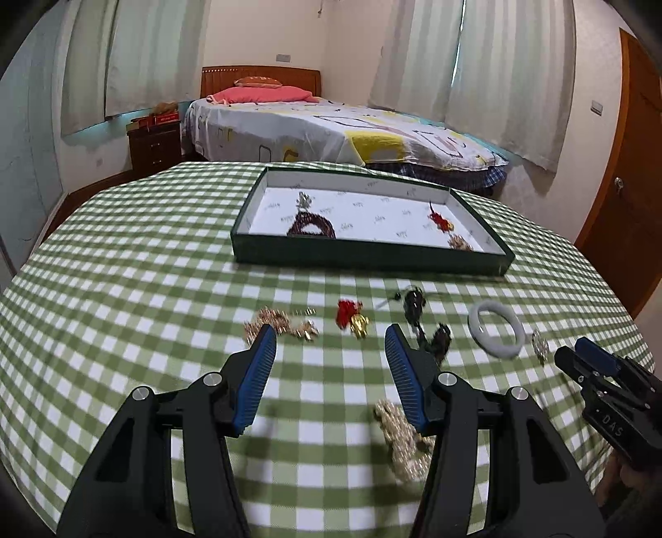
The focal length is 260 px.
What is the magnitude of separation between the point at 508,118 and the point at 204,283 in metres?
1.831

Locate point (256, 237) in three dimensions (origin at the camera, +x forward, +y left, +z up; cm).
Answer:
(22.4, 6.8, 2.7)

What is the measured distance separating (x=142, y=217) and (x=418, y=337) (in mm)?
385

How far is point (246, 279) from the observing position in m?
0.228

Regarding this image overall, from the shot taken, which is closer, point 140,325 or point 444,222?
point 140,325

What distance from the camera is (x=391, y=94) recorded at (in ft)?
5.782

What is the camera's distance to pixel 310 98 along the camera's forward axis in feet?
6.450

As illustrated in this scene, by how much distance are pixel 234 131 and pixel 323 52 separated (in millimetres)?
2193

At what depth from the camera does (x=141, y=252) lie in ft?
0.776

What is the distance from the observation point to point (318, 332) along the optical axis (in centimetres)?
19.2

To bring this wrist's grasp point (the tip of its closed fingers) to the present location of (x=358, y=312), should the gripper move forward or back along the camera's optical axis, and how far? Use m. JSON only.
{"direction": "forward", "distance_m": 0.075}

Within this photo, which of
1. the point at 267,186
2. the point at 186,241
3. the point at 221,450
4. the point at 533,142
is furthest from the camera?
the point at 533,142

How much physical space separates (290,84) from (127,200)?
8.651ft

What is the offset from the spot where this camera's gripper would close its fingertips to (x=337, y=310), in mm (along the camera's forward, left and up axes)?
(83, -5, -1)

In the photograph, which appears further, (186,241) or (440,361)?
(186,241)

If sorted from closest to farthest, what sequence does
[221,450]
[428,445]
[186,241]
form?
1. [221,450]
2. [428,445]
3. [186,241]

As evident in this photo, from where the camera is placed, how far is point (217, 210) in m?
0.326

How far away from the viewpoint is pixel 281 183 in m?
0.397

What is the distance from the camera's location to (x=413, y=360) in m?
0.087

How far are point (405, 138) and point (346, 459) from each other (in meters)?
0.798

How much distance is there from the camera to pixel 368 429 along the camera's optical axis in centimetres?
13.5

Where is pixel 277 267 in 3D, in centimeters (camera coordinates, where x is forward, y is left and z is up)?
(24.6, 5.3, 0.0)

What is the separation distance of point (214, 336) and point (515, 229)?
54.7cm

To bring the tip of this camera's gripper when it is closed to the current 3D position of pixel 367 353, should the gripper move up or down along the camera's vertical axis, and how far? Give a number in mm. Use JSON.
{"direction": "down", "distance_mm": 30}

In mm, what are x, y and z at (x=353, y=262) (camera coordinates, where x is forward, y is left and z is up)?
(250, -21, 5)

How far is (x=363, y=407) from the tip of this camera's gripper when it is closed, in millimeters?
62
